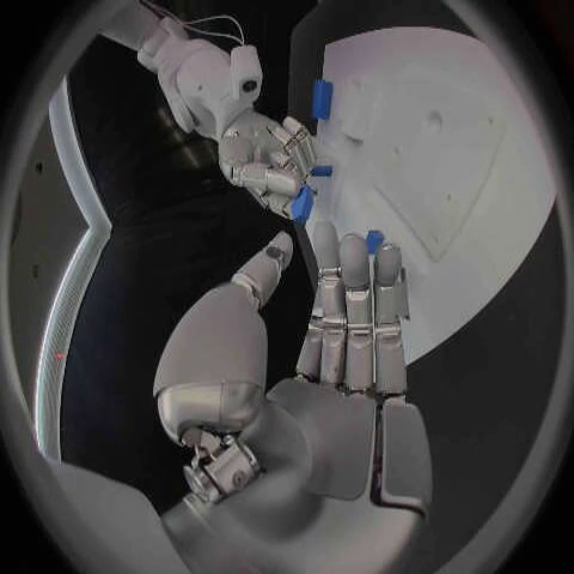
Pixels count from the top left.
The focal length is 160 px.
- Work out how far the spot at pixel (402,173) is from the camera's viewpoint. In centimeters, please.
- about 11.6 cm
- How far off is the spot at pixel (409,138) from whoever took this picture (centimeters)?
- about 9.6 cm
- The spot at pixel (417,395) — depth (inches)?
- about 5.2 in
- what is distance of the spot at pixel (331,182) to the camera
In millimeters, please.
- about 252 mm
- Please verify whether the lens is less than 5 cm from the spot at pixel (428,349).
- no
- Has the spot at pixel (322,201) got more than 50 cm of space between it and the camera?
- no
